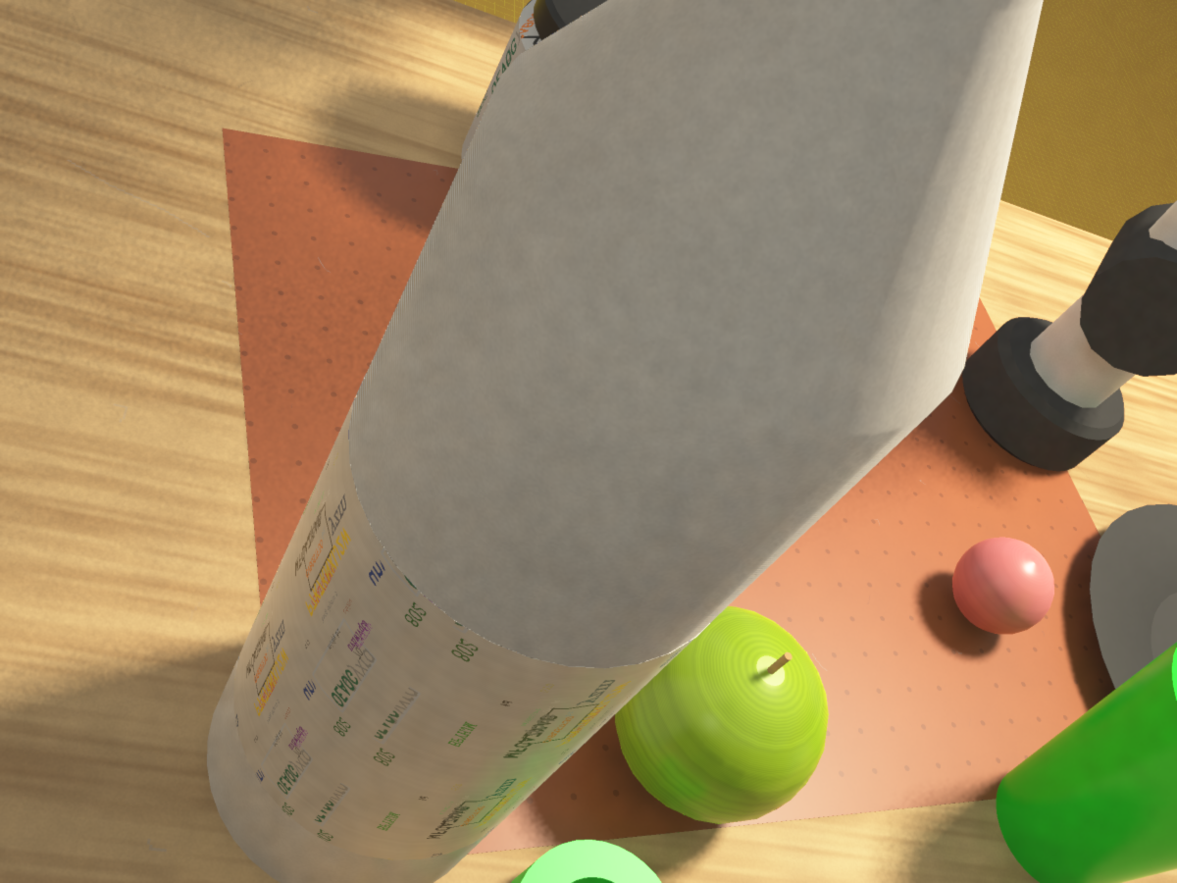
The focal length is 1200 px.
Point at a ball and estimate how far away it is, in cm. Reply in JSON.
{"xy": [1003, 586], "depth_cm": 47.8}
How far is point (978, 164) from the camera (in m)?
0.161
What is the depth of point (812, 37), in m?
0.150
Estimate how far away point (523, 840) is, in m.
0.368
